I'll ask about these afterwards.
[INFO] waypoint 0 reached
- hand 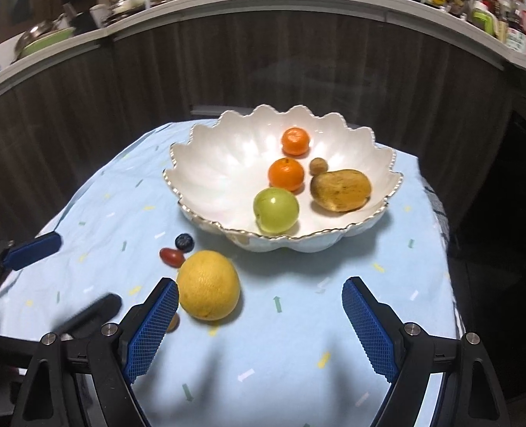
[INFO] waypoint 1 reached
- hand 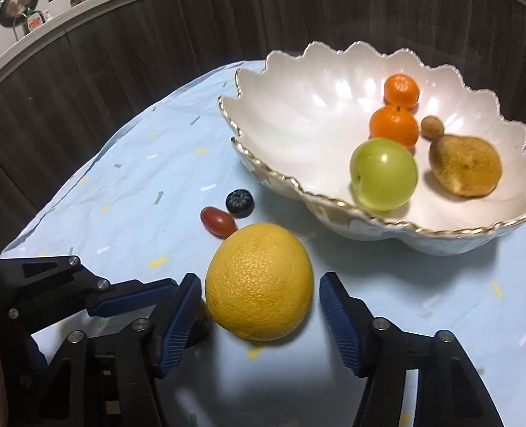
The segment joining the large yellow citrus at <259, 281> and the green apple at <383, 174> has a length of 9.4 cm.
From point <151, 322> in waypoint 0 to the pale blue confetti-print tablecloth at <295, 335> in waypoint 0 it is 13.8 cm.
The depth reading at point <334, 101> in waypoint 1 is 25.0 cm.
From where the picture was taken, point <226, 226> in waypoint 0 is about 26.5 cm away.
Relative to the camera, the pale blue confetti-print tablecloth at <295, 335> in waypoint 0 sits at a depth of 18.2 cm.
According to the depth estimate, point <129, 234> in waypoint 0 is 26.6 cm from the camera.
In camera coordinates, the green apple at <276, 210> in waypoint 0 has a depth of 23.2 cm.
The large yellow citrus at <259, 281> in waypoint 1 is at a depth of 9.5 cm.
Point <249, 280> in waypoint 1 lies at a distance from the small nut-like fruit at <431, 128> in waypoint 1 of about 22.0 cm.
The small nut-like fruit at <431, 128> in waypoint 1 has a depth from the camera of 18.0 cm.
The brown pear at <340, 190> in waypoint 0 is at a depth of 25.5 cm.
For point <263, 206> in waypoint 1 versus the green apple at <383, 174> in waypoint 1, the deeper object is point <263, 206> in waypoint 1.
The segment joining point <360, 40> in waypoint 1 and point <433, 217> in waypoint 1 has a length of 52.6 cm.
